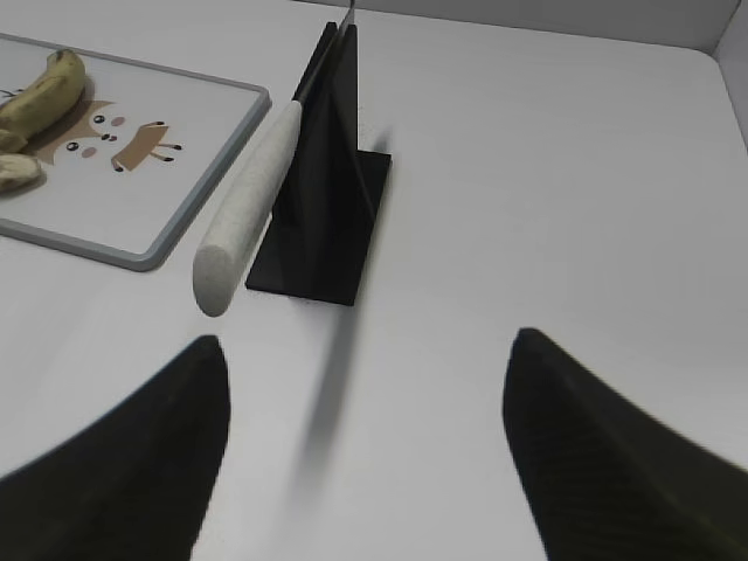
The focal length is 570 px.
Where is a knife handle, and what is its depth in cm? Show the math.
Position in the image: (241, 194)
Edge pixels: (226, 195), (268, 216)
Span in the image = √((268 - 226)² + (216 - 195)²) = 47 px
True span ≈ 2.1 cm
Depth = focal length · true span / span in the image = 570 · 2.1 / 47 = 25.5 cm
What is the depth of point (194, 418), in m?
0.096
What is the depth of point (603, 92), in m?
0.554
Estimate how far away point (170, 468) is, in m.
0.086
